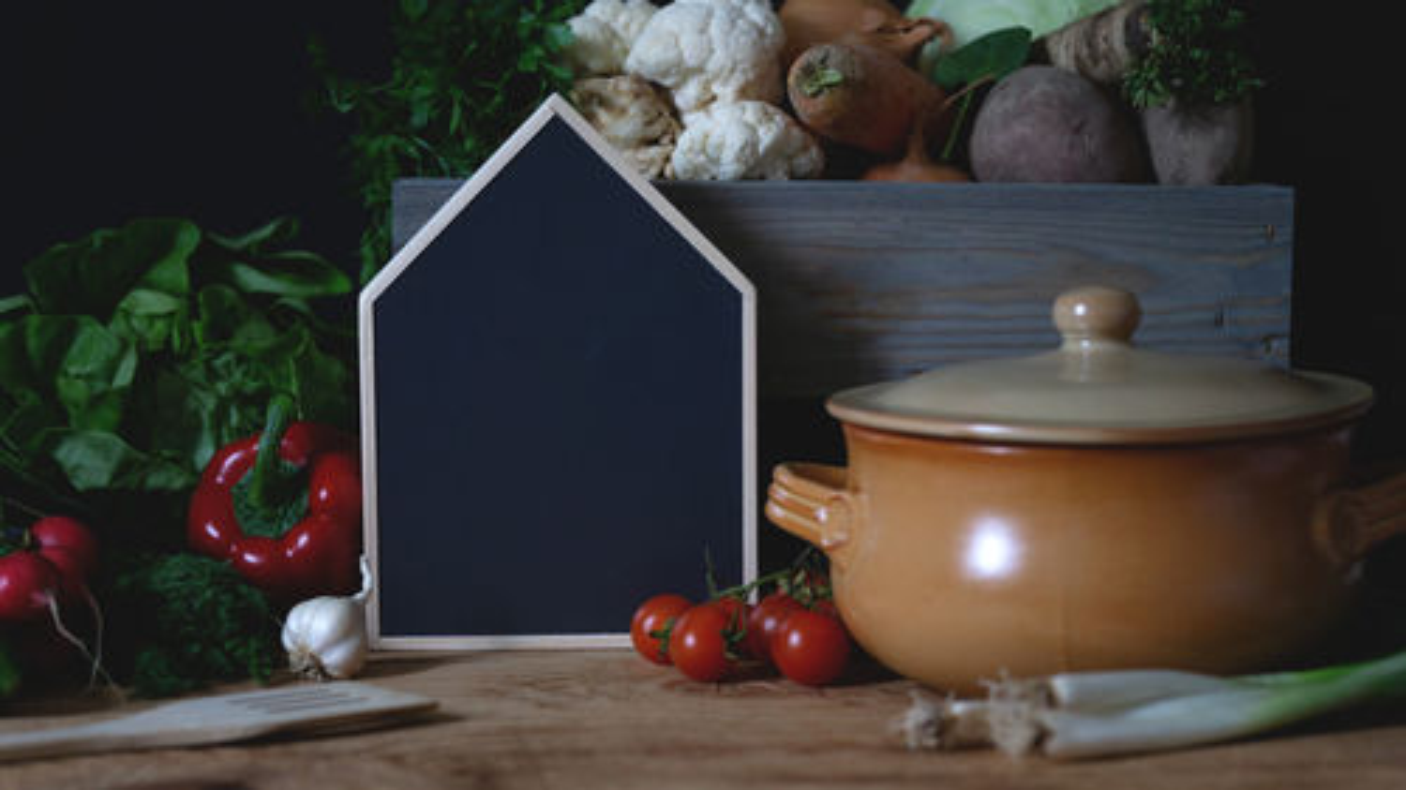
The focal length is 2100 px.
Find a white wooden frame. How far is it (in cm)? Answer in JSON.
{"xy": [369, 378], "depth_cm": 101.0}
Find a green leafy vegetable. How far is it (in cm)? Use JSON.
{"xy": [189, 625], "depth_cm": 97.4}
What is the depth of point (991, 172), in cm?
107.4
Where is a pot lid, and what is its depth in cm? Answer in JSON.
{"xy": [1103, 389], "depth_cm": 87.5}
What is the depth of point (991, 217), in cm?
105.1
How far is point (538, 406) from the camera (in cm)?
101.6
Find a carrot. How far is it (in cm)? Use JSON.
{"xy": [859, 96], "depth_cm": 105.5}
